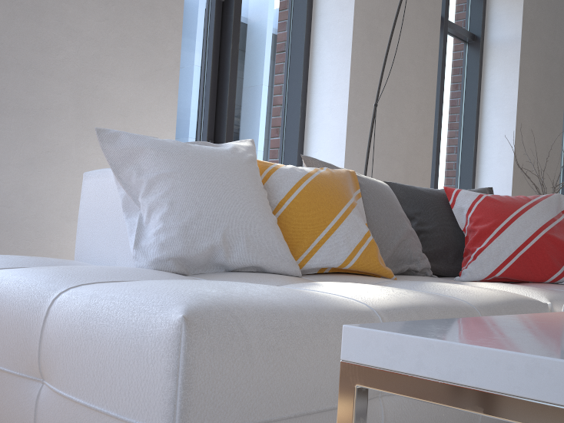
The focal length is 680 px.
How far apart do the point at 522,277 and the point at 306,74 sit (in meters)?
2.28

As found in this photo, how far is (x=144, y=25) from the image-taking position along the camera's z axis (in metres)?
3.12

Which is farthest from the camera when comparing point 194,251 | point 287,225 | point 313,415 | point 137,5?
point 137,5

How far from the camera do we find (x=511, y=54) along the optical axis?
599 cm

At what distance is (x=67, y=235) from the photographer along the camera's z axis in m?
2.84

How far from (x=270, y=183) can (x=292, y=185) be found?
0.23 feet

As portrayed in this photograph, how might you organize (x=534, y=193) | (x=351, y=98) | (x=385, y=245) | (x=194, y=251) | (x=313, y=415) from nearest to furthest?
(x=313, y=415), (x=194, y=251), (x=385, y=245), (x=351, y=98), (x=534, y=193)

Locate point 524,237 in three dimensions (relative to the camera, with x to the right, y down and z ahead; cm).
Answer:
(93, 10, 265)

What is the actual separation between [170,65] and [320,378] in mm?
2351

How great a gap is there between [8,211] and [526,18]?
4913 millimetres

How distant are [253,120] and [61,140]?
5.43ft

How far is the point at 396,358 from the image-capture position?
583 mm

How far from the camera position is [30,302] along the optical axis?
4.28 ft

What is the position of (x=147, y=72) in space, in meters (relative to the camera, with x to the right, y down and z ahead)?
(-0.62, -0.64, 3.13)

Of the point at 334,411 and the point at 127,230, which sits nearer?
the point at 334,411

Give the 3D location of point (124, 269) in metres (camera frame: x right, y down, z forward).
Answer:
(-0.36, 0.13, 1.53)

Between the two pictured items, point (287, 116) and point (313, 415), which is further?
point (287, 116)

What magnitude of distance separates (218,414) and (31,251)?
1.95 m

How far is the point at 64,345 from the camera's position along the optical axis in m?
1.17

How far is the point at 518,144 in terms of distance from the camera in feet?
19.5

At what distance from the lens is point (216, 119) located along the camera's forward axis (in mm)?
4012

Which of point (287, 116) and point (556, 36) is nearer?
point (287, 116)

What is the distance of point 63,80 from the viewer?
9.27ft
